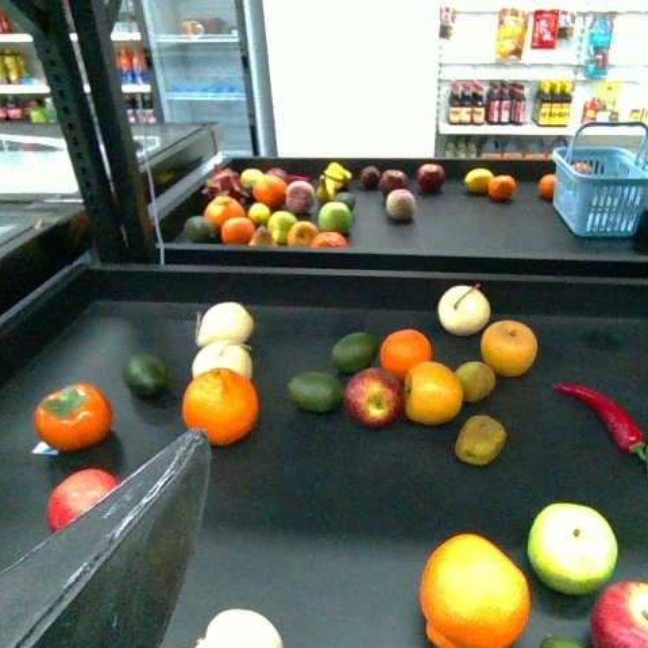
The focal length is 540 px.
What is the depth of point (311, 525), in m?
0.614
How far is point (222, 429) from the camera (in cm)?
69.3
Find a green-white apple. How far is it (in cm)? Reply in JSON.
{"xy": [574, 548], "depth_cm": 51.3}
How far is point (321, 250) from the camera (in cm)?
119.7
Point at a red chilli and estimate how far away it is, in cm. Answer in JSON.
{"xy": [605, 416], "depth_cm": 76.0}
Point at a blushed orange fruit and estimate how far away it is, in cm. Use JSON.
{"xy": [473, 591], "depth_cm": 45.8}
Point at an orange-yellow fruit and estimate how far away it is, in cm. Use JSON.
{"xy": [432, 393], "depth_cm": 72.7}
